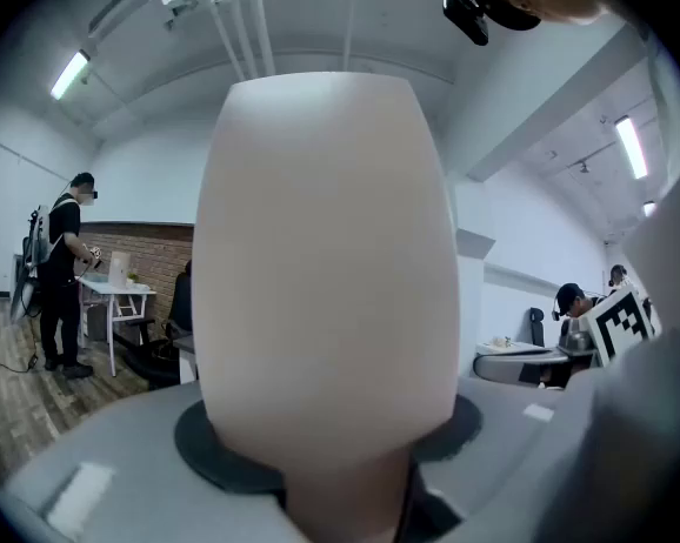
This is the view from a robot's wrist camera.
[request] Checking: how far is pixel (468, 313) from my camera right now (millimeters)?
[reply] 1258
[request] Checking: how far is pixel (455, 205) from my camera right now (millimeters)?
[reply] 1217
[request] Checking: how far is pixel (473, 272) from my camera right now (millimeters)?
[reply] 1306
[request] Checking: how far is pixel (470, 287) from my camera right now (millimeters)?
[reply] 1286
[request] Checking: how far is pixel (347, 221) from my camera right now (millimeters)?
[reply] 50
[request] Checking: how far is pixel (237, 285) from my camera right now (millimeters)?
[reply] 47
